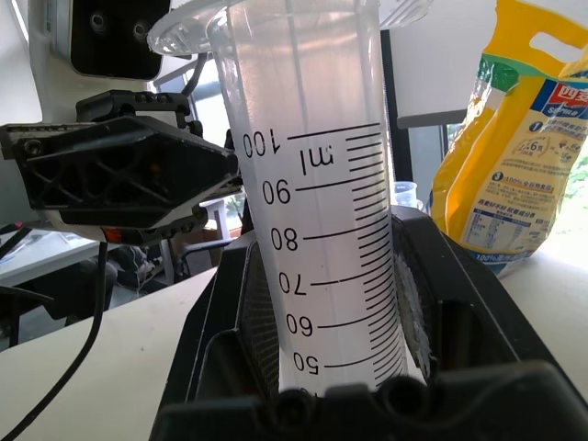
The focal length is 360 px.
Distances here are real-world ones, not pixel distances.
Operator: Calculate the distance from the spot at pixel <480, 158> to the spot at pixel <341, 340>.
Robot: roughly 306 mm
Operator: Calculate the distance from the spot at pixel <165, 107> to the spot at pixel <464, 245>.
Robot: roughly 313 mm
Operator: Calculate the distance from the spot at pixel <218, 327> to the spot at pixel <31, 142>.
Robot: roughly 91 mm
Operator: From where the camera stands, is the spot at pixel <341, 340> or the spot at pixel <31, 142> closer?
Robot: the spot at pixel <341, 340>
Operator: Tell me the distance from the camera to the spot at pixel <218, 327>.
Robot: roughly 63 mm
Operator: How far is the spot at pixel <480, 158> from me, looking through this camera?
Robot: roughly 328 mm
